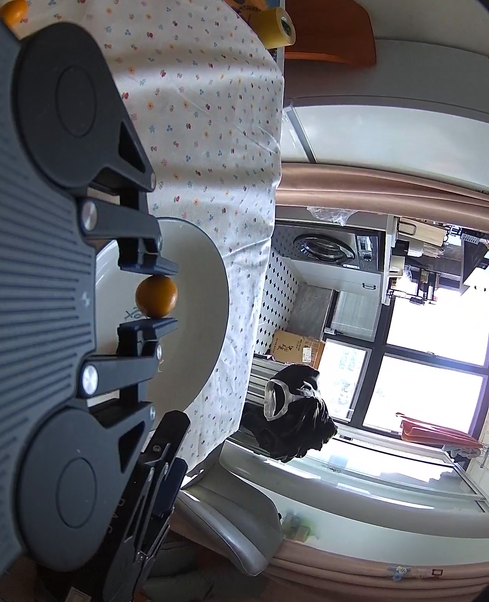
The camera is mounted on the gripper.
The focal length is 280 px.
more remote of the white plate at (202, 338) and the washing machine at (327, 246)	the washing machine
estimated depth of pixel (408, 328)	2427 millimeters
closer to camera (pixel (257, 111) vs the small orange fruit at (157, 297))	the small orange fruit at (157, 297)
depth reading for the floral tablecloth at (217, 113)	293 millimeters
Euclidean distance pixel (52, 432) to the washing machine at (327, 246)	1872 millimeters
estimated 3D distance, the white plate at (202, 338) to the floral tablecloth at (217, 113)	280 millimeters
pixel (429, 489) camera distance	988 millimeters
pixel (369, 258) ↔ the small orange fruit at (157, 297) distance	1875 millimeters
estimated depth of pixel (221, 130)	308 millimeters
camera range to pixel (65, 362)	50 millimeters
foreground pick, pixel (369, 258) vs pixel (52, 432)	pixel (52, 432)
